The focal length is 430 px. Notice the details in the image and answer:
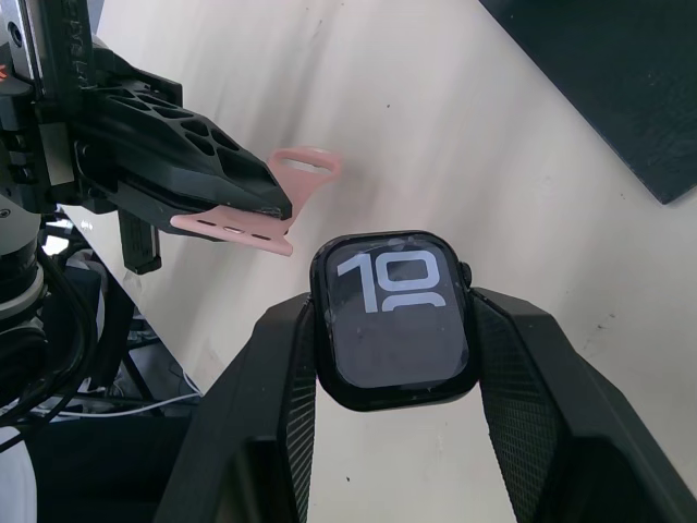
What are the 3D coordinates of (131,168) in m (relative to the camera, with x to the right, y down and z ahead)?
(-0.064, -0.027, 0.125)

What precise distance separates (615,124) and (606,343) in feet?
0.229

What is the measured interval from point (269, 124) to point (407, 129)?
0.113 meters

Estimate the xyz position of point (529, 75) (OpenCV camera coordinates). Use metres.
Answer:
(0.069, -0.069, 0.161)

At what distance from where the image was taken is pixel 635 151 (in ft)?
0.430

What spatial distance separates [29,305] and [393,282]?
0.276 metres

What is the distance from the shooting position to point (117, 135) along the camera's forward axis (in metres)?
0.123

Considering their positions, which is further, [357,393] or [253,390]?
[357,393]

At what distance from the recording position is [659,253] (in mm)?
125

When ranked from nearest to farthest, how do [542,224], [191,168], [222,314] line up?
[191,168] < [542,224] < [222,314]

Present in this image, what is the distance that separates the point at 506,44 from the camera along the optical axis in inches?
6.65

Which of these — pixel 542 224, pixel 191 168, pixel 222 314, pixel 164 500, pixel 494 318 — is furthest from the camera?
pixel 222 314

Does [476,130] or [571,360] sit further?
[476,130]

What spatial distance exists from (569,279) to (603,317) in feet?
0.052

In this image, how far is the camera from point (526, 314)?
0.256ft

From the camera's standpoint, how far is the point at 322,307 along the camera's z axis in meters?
0.094

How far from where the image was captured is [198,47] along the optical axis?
0.364m

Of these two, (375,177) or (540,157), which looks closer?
(540,157)

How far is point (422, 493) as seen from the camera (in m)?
0.160

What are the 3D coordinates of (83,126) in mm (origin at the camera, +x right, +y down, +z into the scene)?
(-80, -40, 129)

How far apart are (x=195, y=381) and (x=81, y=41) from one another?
0.740ft

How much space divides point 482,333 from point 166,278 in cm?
30.7

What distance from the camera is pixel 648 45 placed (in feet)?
0.433
